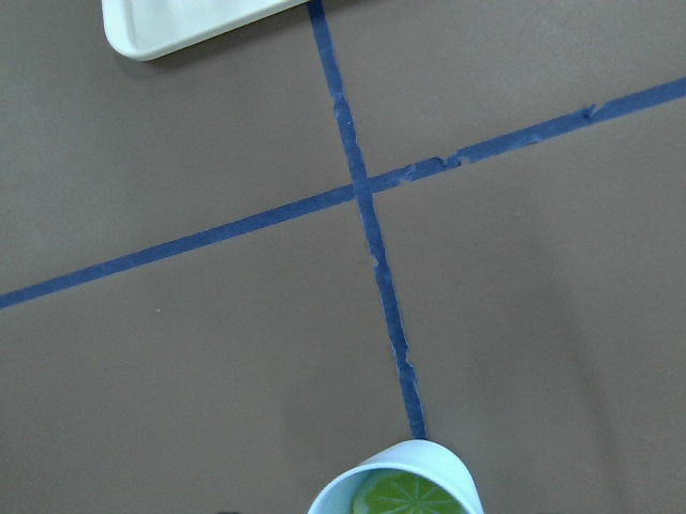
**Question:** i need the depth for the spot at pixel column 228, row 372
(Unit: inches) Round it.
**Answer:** 12

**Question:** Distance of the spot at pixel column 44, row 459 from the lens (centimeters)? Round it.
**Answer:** 34

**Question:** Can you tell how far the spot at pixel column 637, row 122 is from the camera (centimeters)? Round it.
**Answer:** 26

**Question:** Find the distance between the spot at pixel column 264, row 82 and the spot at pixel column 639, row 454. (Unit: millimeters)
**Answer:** 300

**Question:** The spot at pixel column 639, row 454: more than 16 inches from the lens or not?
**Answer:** No

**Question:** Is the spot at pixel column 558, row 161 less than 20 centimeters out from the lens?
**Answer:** No

